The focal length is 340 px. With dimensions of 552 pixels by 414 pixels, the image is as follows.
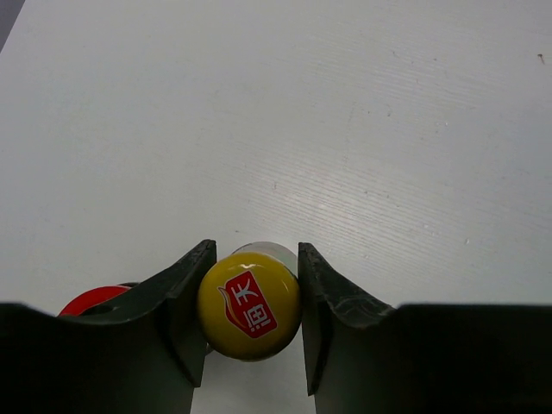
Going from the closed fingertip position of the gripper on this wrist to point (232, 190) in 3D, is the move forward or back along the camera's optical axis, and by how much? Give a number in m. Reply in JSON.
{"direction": "forward", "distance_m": 0.154}

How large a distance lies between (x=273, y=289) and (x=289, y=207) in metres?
0.192

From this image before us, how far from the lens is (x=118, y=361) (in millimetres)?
58

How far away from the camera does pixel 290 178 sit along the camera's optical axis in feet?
0.985

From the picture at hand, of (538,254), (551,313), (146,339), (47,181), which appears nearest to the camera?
(551,313)

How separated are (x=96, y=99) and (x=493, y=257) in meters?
0.389

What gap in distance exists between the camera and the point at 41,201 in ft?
1.055

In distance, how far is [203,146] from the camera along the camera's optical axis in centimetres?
31.3

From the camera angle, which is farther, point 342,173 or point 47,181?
point 47,181

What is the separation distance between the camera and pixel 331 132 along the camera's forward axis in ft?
0.994

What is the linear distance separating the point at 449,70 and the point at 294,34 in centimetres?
14.6

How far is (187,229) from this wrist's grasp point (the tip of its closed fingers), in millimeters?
167

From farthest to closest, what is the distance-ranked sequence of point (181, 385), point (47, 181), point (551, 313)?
point (47, 181) → point (181, 385) → point (551, 313)

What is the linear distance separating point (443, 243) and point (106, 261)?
29.4 centimetres

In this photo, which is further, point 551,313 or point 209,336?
point 209,336

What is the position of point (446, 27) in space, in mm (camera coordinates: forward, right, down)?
(308, 163, -168)

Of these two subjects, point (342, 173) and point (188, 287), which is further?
point (342, 173)

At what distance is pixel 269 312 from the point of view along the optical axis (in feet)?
0.346

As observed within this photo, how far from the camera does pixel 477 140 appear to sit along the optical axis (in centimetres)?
28.9

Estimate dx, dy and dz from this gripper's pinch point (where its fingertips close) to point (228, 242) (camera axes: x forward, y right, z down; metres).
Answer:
(0.147, -0.030, 0.012)

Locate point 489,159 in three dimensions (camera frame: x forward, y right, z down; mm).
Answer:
(286, 187, -44)

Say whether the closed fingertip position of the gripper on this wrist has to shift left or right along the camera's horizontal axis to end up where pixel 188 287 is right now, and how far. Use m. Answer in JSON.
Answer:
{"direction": "left", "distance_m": 0.018}

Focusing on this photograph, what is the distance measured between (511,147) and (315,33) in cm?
20.3

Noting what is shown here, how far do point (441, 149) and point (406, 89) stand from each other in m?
0.063

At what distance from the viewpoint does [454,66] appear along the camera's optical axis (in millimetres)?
301

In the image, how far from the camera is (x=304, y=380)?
273 mm

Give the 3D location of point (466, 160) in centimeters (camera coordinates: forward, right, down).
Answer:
(28.7, 16.8, -4.2)
